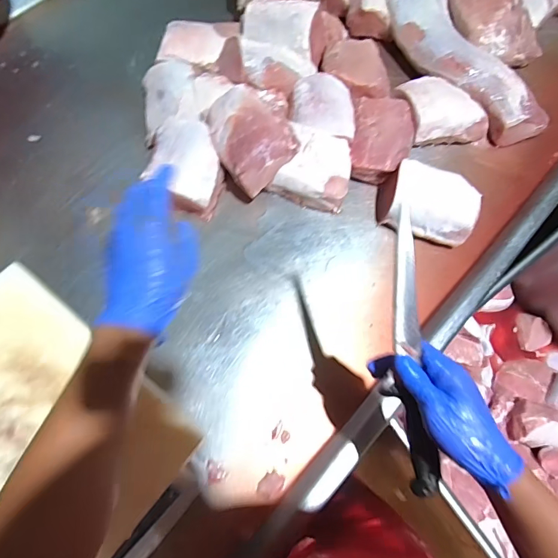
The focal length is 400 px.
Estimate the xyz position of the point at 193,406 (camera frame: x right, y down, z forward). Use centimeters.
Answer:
(-12.6, 18.8, 58.9)

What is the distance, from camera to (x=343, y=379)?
0.60m

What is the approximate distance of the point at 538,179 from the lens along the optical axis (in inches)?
29.47

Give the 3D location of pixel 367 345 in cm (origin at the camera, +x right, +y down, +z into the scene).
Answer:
(13.9, 10.4, 62.9)

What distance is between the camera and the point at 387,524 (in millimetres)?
577

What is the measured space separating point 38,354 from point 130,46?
30.13 inches

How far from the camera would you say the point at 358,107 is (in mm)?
742

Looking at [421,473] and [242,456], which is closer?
[421,473]

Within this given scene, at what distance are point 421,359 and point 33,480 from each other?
34.4 cm

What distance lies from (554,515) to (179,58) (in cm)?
86.5

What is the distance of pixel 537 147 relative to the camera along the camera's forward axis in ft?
2.65

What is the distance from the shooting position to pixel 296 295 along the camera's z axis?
0.65 m

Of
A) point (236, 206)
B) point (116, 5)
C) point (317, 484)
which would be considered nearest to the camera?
point (317, 484)

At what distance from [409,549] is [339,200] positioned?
0.52 metres

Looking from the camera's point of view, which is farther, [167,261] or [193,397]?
[193,397]

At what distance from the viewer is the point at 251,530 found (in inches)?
21.10

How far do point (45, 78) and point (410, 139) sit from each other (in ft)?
2.44

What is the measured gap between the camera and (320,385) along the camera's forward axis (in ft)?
1.99

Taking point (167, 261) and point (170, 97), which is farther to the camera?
point (170, 97)

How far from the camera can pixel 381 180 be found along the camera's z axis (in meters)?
0.73

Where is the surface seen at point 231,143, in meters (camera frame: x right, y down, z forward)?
(-0.079, -0.225, 0.666)

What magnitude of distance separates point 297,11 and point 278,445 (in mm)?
764

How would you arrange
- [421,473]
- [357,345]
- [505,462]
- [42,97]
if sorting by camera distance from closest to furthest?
[505,462] < [421,473] < [357,345] < [42,97]
